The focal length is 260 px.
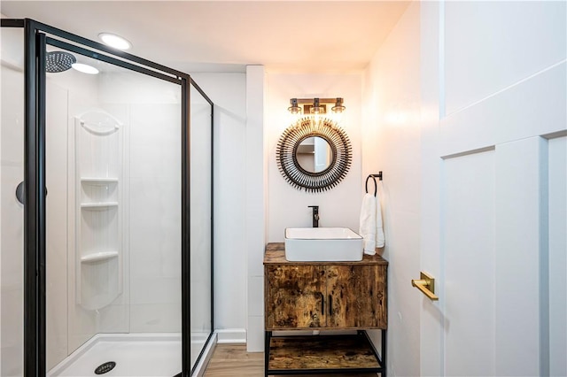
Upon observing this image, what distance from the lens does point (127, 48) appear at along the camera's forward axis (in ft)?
5.80

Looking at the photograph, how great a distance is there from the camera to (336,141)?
84.7 inches

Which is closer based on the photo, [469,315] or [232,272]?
[469,315]

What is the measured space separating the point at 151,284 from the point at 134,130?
3.15ft

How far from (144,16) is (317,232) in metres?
1.75

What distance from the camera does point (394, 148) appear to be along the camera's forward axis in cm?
149

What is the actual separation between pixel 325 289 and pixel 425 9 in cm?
142

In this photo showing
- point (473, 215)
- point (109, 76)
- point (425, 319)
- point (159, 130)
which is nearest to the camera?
point (473, 215)

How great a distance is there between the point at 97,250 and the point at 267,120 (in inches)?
56.4

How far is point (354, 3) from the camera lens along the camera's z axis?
129cm

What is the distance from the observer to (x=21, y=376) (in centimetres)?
115

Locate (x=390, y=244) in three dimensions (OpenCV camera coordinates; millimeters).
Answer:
(646, 341, 1585)

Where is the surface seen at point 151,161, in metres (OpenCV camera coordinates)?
(-0.81, -0.17, 1.61)

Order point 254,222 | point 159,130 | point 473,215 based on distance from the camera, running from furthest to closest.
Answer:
point 254,222 > point 159,130 > point 473,215

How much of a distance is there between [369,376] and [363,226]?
3.36 feet

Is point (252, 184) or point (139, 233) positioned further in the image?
point (252, 184)

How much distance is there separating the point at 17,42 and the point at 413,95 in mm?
1716

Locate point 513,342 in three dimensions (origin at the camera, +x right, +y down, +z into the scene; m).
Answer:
(0.45, 0.30, 0.51)

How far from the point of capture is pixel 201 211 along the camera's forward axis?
193 centimetres

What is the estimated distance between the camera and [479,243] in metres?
0.62

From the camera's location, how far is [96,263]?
4.79 feet

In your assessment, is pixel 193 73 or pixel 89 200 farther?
pixel 193 73

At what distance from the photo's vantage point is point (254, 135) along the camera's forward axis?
2008 millimetres
